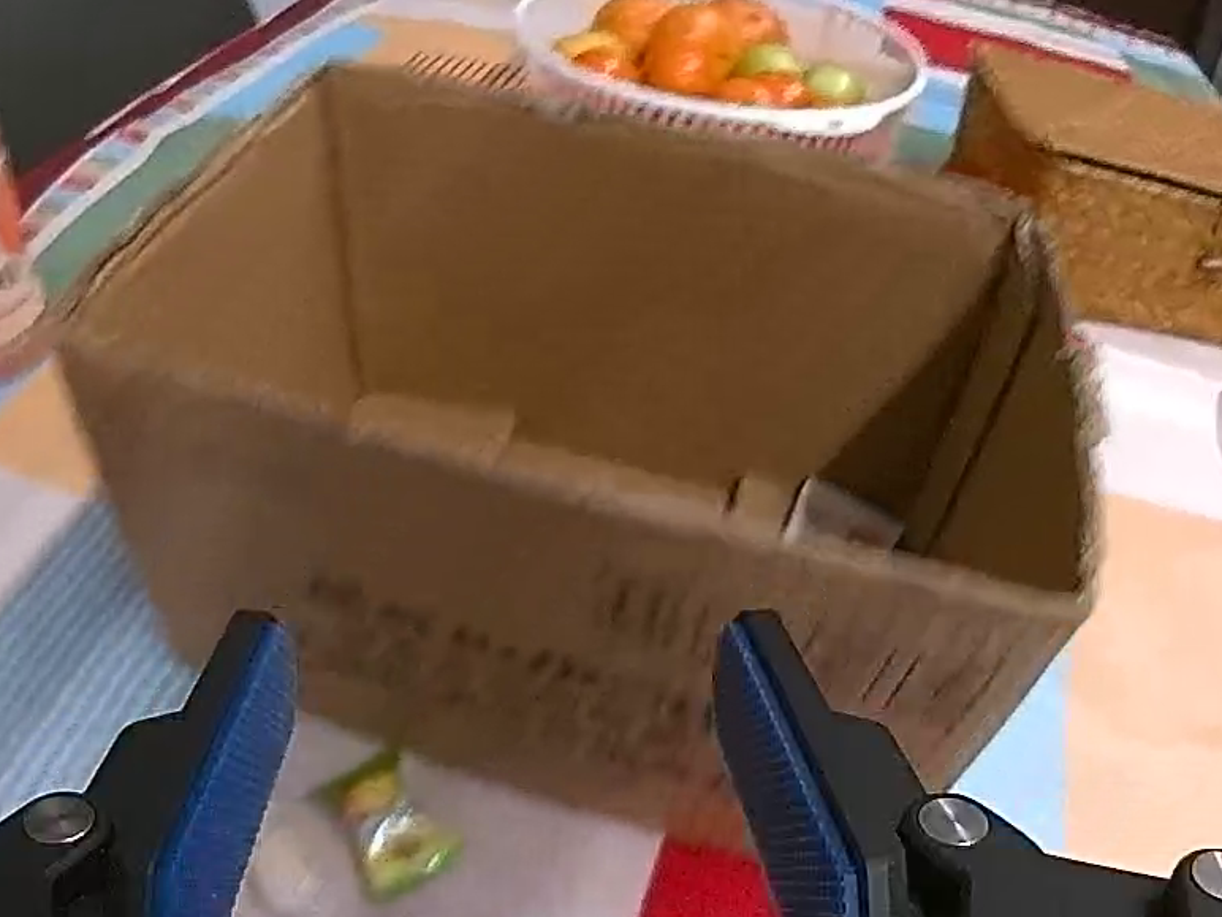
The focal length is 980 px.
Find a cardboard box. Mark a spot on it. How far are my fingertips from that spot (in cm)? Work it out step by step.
Where the fingertips would meet: pixel (513, 637), depth ~ 12.9 cm
Cardboard box: pixel (450, 382), depth ~ 37.5 cm
Ahead = object depth - fingertip depth = 37.5 - 12.9 = 24.6 cm
Right of the fingertips ~ -2.2 cm
Down from the fingertips ~ -3.1 cm
Total distance = sqrt(ahead**2 + right**2 + down**2) = sqrt(24.6**2 + (-2.2)**2 + (-3.1)**2) = 24.9 cm
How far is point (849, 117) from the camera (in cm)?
46.9
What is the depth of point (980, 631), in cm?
15.6
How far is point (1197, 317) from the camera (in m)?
0.445
